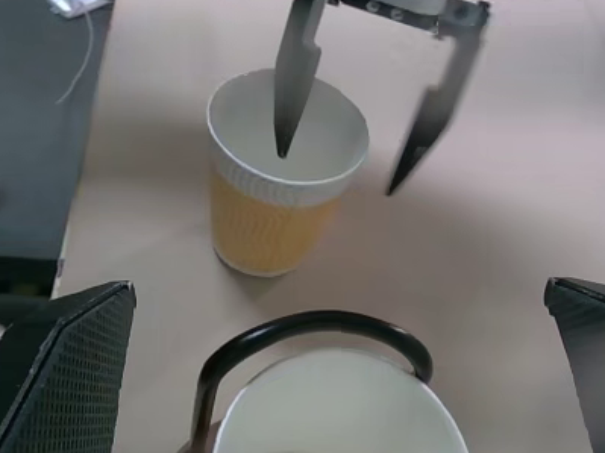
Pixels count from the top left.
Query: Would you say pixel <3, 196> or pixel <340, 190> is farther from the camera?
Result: It would be pixel <3, 196>.
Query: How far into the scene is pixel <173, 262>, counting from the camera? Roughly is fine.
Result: The depth is 0.31 meters.
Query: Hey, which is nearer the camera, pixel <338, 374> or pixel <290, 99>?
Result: Should be pixel <338, 374>.
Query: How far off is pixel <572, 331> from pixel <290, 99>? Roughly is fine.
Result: 0.19 meters or so.
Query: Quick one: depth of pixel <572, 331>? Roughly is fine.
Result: It's roughly 0.10 meters from the lens.
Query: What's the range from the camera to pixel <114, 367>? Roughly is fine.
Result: It's 0.09 meters away.
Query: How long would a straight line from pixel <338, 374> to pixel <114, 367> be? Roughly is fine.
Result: I get 0.13 meters.
